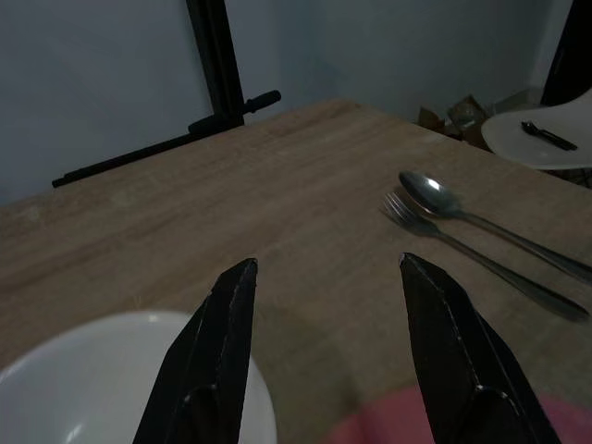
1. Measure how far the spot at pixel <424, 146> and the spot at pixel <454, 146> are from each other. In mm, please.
Roughly 35 mm.
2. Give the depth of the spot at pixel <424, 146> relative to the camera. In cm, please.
About 45.2 cm from the camera.
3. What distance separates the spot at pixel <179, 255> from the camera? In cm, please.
I'd estimate 33.6 cm.
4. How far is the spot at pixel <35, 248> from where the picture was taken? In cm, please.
37.3 cm, roughly.
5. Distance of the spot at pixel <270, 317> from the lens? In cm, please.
Somewhere near 26.6 cm.
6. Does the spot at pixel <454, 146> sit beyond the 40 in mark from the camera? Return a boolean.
false
